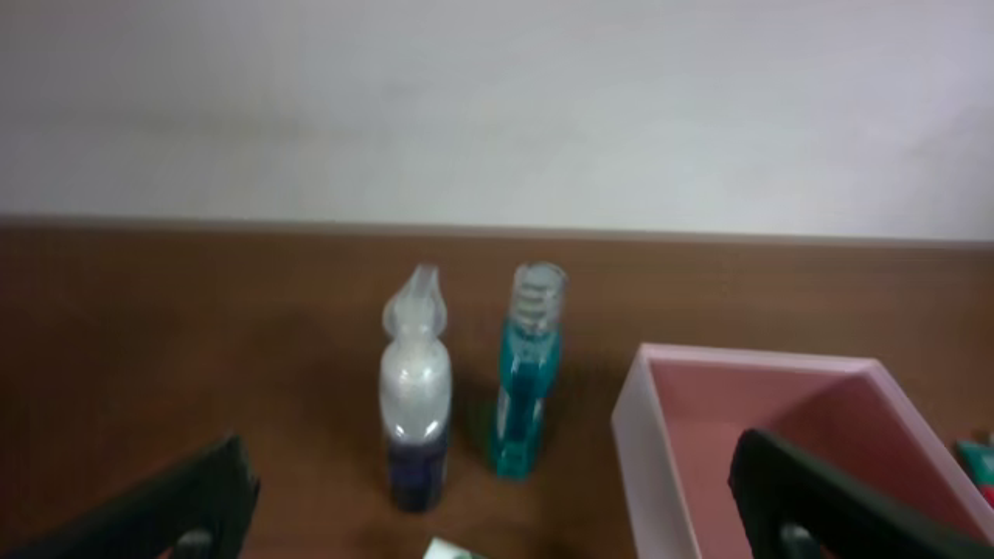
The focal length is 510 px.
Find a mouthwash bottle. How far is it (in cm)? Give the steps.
Pixel: (530, 347)
Endpoints: (500, 367), (554, 373)
Size in pixels = sqrt((554 - 500)^2 + (373 - 367)^2) = 54 px
True size ≈ 3.5 cm
Depth = focal length * true size / size in pixels = 510 * 3.5 / 54 = 33.1 cm
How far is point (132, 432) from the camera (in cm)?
39.5
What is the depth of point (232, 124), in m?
0.55
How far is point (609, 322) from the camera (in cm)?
54.6
